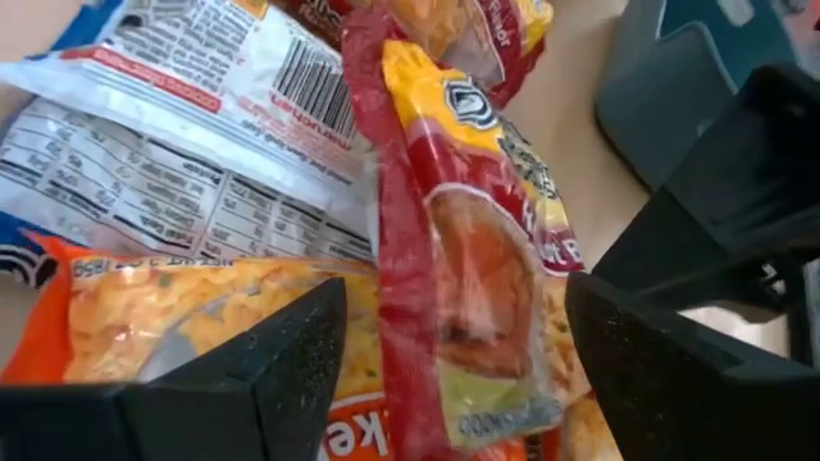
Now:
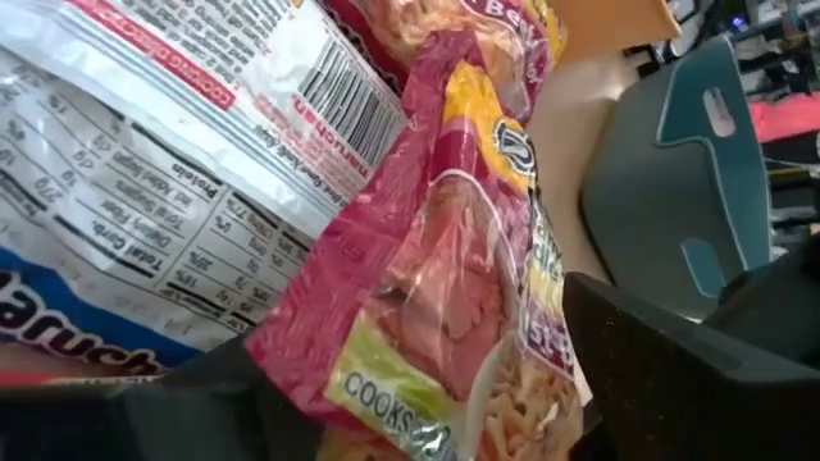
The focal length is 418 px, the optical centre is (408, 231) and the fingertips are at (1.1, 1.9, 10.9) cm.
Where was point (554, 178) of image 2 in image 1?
[564, 95]
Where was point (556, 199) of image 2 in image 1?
[568, 114]
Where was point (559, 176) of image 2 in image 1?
[569, 92]
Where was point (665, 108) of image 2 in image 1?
[664, 5]
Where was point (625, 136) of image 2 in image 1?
[630, 40]
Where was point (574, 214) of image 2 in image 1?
[589, 122]
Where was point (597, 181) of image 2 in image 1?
[607, 89]
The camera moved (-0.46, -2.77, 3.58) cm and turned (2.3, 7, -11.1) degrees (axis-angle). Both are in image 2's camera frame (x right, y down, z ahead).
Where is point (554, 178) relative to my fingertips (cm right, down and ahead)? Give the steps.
Same point in image 1: (564, 95)
Lens distortion: small
Corrected for the turn = (564, 95) rotated by (-2.3, -7, 11.1) degrees = (527, 144)
Parallax in y = 144 - 178 = -34 px
Pixels from centre = 144 - 231 = -87 px
Depth = (focal length * move down - pixels from centre * move ahead) / parallax = (418 * (-2.77) - (-87) * 3.58) / (-34) = (-1157.86 - (-311.46)) / (-34) = -846.4 / (-34) = 24.9 cm
Right of the camera = (x - centre x) * depth / focal length = (554 - 408) * 24.9 / 418 = 8.7 cm
Down from the camera = (y - centre y) * depth / focal length = (178 - 231) * 24.9 / 418 = -3.2 cm
Offset = (right, down, depth) - fingertips = (8.7, -3.2, 24.9) - (1.1, 1.9, 10.9) = (7.6, -5.1, 14.0) cm
Between the fingers? no
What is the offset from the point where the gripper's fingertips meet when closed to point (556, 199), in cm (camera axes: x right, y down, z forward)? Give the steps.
Same point in image 1: (568, 114)
Lens distortion: small
Corrected for the turn = (568, 114) rotated by (-2.3, -7, 11.1) degrees = (528, 163)
Parallax in y = 163 - 199 = -36 px
Pixels from centre = 163 - 231 = -68 px
Depth = (focal length * move down - pixels from centre * move ahead) / parallax = (418 * (-2.77) - (-68) * 3.58) / (-36) = (-1157.86 - (-243.44)) / (-36) = -914.42 / (-36) = 25.4 cm
Right of the camera = (x - centre x) * depth / focal length = (556 - 408) * 25.4 / 418 = 9.0 cm
Down from the camera = (y - centre y) * depth / focal length = (199 - 231) * 25.4 / 418 = -1.9 cm
Offset = (right, down, depth) - fingertips = (9.0, -1.9, 25.4) - (1.1, 1.9, 10.9) = (7.9, -3.8, 14.5) cm
Between the fingers? no
